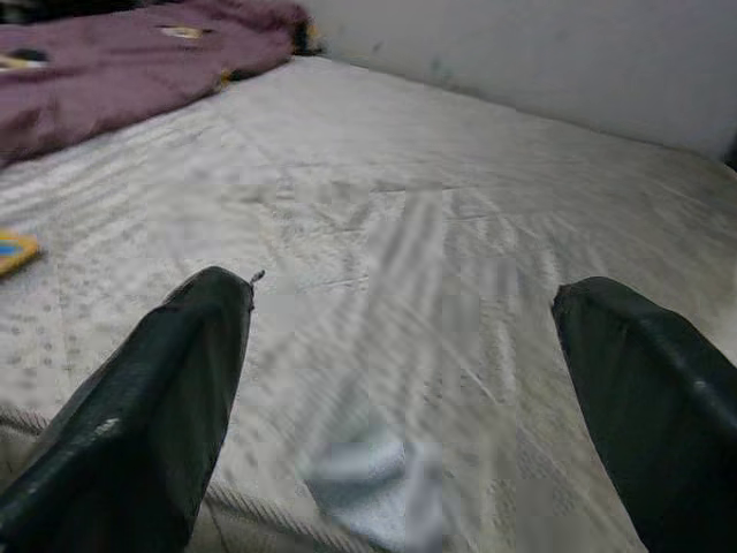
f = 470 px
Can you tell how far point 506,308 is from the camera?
19.6 in
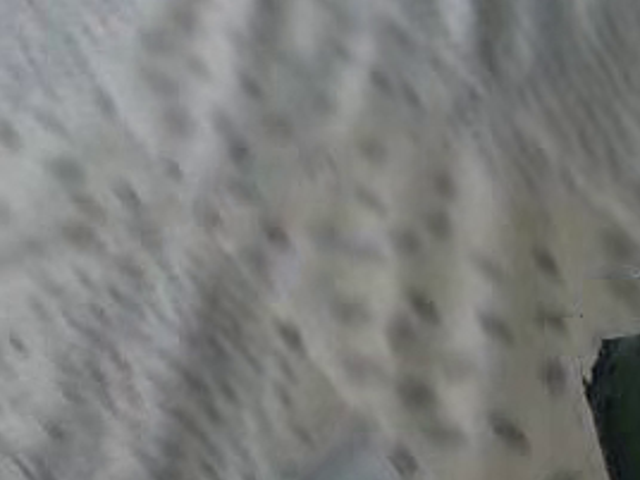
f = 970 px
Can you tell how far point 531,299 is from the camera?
8.9 in
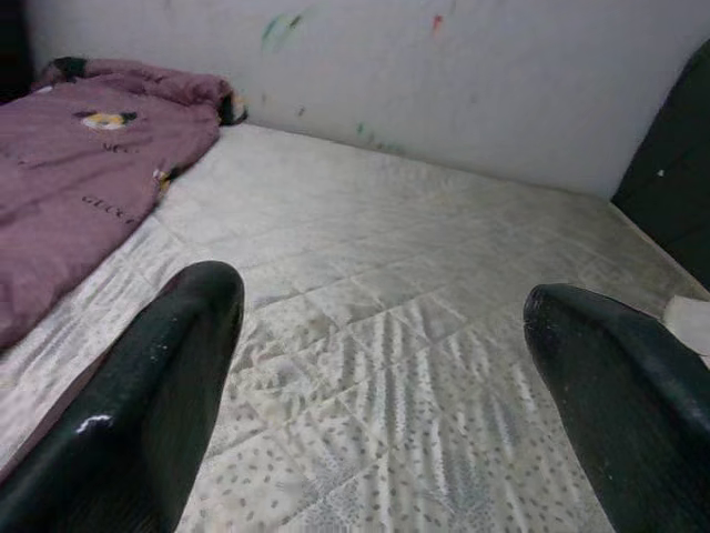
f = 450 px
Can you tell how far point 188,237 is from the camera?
30.3 in
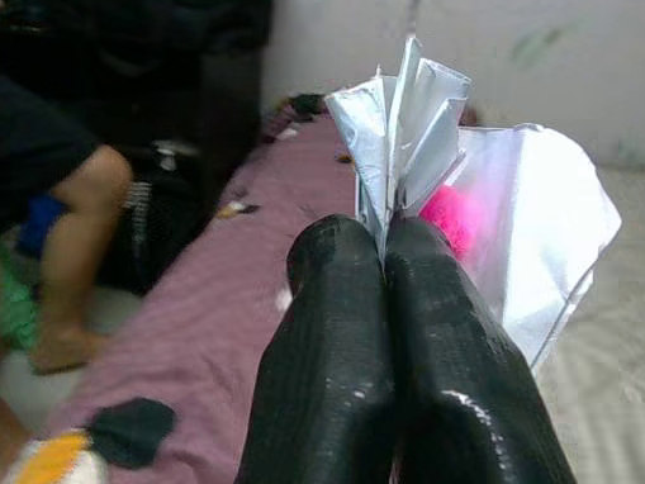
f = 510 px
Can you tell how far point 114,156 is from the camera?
36.7 in
